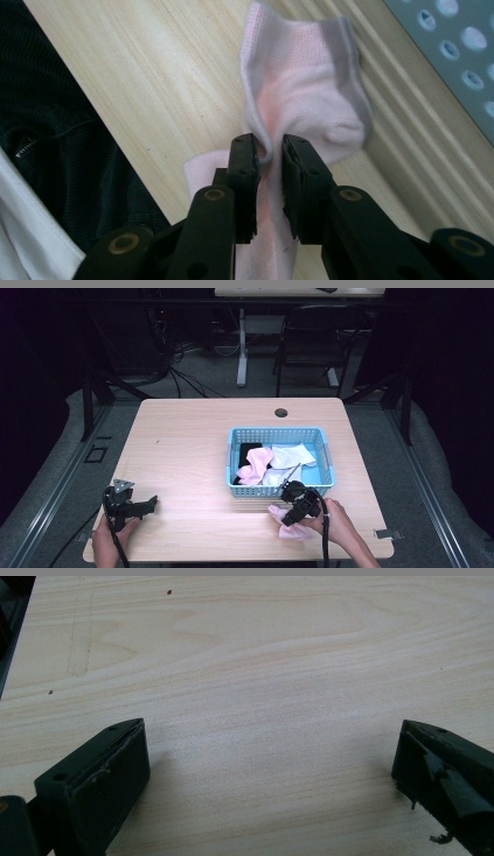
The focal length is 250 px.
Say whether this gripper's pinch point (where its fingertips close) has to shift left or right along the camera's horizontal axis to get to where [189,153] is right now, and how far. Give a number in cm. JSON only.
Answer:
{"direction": "left", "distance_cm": 4.4}

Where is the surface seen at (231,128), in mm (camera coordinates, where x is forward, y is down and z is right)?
(146, -6, -9)

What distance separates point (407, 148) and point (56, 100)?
29.7cm

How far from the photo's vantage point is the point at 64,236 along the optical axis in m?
0.230

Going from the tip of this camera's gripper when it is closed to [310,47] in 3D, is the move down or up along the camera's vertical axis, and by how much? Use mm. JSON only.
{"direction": "up", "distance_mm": 46}

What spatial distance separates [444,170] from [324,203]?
3.56 inches

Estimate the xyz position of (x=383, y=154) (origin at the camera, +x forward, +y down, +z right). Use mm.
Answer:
(130, 8, 71)

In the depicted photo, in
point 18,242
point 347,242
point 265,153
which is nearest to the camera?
point 347,242

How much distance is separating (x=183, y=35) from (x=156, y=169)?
0.083 m

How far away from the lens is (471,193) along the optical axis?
0.123 m

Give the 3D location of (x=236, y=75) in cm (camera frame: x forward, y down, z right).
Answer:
(14.3, -3.6, -0.5)

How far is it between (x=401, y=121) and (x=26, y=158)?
0.960ft

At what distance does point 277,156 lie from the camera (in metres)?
0.109

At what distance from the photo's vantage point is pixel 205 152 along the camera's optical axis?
0.490ft

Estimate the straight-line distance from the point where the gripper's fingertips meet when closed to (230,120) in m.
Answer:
0.042

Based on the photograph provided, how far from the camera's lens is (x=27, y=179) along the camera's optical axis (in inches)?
8.82

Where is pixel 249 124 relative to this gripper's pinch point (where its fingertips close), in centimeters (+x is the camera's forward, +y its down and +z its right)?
(0.8, -1.4, -0.7)

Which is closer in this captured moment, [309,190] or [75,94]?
[309,190]

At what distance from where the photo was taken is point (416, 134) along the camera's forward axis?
12.5 centimetres

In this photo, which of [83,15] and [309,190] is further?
[83,15]

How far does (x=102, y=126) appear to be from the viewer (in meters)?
0.244

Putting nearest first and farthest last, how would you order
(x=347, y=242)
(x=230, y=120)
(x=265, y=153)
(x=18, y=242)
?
1. (x=347, y=242)
2. (x=265, y=153)
3. (x=230, y=120)
4. (x=18, y=242)

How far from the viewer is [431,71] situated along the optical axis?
12.1 cm

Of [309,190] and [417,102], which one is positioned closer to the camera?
[309,190]

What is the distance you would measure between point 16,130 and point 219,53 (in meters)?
0.211

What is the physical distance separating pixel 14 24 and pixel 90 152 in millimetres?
136

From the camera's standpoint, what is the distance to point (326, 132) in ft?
0.370
